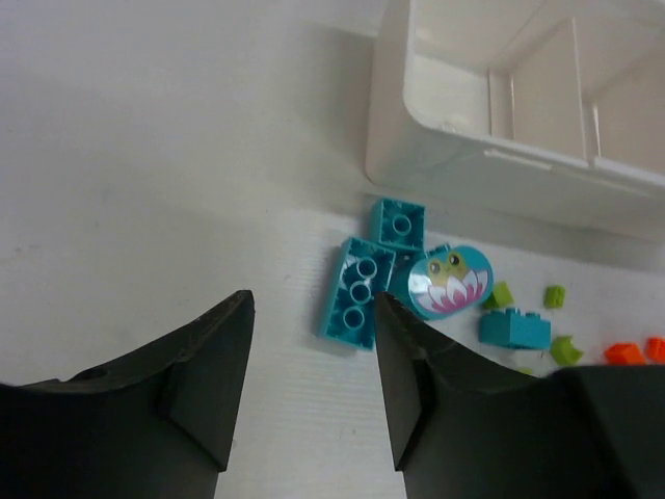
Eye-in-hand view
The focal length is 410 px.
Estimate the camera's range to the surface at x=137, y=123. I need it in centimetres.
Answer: 25
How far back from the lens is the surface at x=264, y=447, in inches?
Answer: 9
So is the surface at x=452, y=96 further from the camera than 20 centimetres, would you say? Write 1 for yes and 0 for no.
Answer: 1
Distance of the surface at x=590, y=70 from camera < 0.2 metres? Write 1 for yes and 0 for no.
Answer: 0
